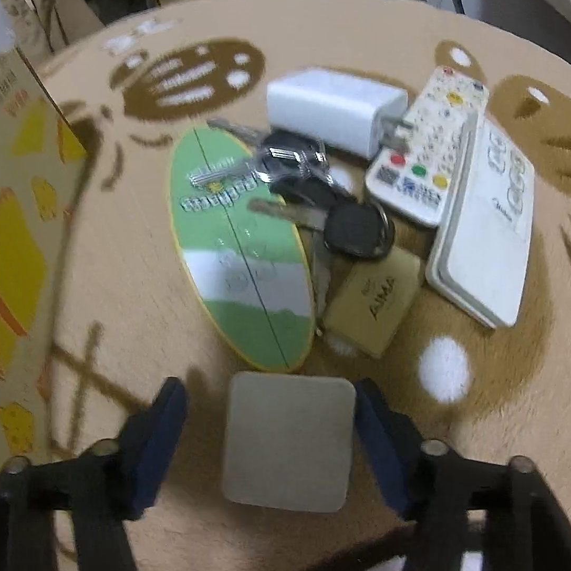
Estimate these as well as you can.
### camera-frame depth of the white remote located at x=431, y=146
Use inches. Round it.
5 in

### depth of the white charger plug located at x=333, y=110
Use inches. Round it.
5 in

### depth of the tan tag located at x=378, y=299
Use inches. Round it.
5 in

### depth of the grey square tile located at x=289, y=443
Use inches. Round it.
4 in

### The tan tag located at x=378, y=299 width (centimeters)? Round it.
3 cm

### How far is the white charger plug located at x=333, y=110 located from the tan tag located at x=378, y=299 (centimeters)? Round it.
9 cm

